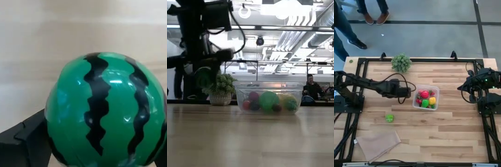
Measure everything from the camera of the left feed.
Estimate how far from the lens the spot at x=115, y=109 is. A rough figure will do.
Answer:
approx. 6 cm
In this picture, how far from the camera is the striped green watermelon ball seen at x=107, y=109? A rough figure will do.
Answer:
approx. 6 cm
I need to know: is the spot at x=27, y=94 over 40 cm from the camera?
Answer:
no
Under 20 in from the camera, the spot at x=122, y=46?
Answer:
yes
